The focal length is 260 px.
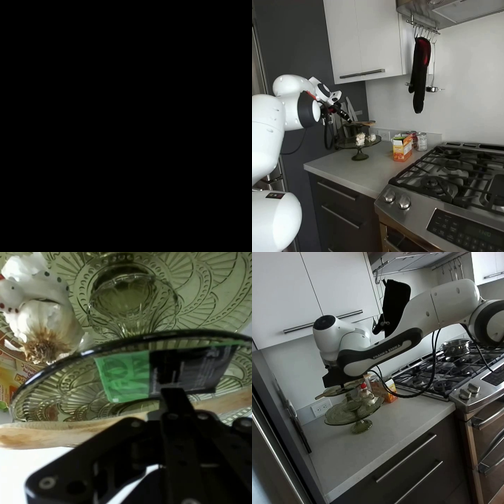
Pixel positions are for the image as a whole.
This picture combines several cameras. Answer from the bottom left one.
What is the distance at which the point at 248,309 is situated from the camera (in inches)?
11.89

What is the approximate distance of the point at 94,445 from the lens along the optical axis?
10.6 centimetres

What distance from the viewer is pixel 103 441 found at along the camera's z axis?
0.354 ft

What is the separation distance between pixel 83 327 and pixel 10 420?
277 mm

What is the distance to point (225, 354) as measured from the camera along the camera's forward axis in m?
0.147

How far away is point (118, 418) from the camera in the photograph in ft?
0.667

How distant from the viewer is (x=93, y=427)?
20.5 cm

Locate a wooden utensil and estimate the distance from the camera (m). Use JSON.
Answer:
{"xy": [43, 434], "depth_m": 0.206}

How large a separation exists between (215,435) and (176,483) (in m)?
0.038

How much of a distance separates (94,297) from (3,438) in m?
0.153

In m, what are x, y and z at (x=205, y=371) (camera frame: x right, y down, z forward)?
(0.047, -0.004, 0.157)

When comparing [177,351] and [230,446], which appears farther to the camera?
[177,351]

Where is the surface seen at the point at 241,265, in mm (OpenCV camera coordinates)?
(109, -107, 250)

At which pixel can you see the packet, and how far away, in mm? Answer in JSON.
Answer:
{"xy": [171, 368], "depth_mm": 150}

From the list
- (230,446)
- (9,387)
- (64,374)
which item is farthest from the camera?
(9,387)

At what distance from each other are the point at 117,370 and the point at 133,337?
0.025 meters

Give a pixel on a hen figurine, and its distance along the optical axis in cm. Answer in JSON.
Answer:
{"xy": [5, 295], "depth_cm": 18.6}

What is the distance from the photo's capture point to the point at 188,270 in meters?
0.248

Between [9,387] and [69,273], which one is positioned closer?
[69,273]

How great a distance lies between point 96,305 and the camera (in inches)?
10.46
